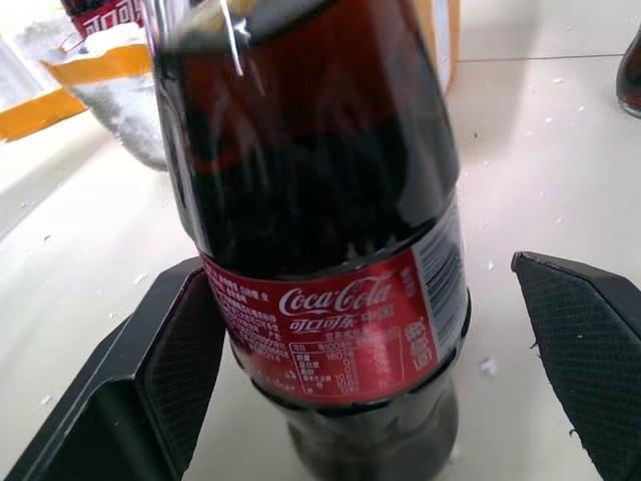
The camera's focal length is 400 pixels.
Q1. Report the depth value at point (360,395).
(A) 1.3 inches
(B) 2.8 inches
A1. B

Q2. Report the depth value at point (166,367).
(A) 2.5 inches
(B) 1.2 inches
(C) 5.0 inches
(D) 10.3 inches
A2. A

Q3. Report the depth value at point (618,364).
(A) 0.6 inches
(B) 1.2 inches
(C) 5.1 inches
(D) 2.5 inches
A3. D

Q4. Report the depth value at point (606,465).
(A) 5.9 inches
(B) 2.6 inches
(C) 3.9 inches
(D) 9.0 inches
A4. B

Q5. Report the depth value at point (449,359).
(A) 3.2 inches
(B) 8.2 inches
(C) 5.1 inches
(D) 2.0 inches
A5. A

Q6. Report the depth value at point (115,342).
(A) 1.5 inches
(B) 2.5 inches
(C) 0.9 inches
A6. B

